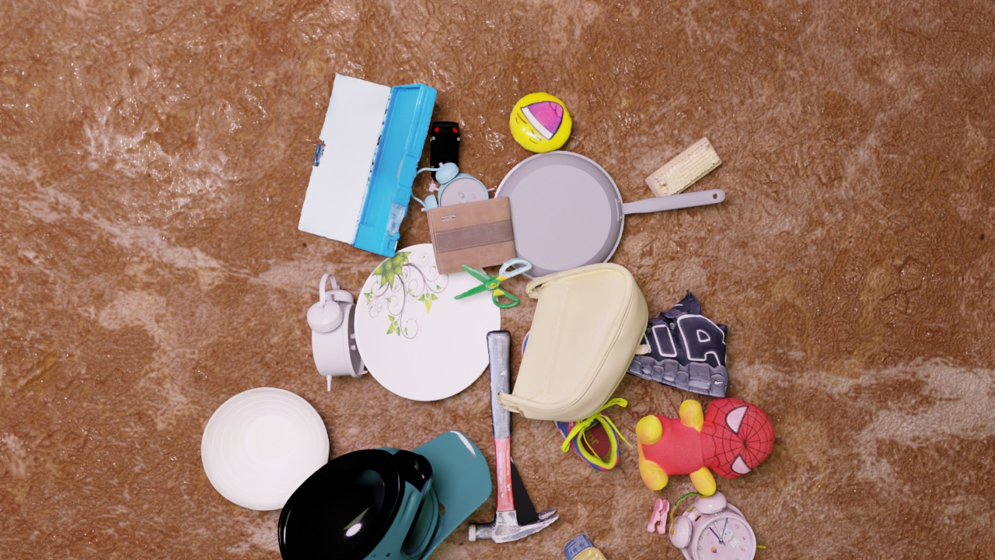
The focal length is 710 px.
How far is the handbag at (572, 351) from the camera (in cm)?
101.5
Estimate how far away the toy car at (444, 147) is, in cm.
105.5
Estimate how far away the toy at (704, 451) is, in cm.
110.1
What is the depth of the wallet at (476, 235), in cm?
103.5
